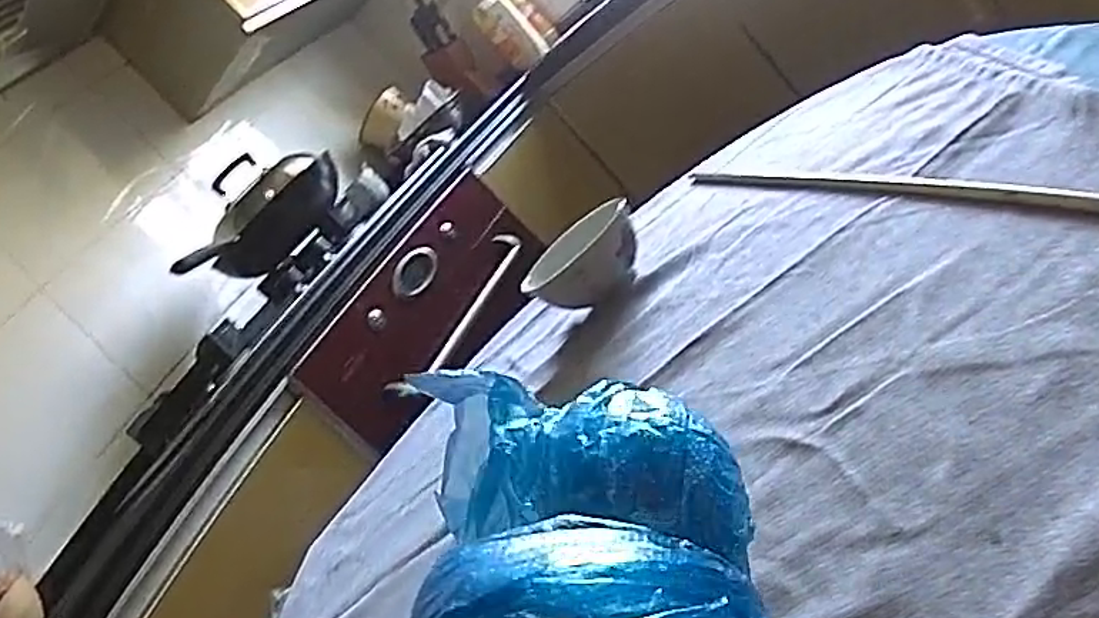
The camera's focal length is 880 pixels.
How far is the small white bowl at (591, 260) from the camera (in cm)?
74.6
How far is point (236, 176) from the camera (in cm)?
147.7
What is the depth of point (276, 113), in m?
1.939
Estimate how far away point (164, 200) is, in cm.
161.6
